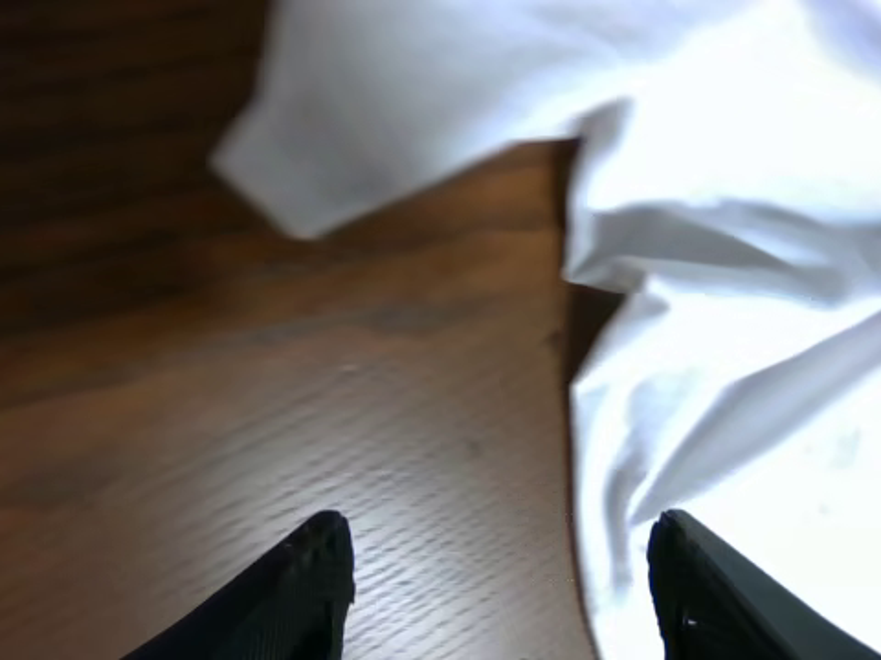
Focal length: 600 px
Operator: What is the lateral distance, with direction, from the gripper tips to the white fabric at pixel 832,384? Roughly is fine.
Robot: It's 12 centimetres right.
Operator: Could you estimate how far the white fabric at pixel 832,384 is from the camera? Roughly is fine.
Robot: It's roughly 22 centimetres from the lens.
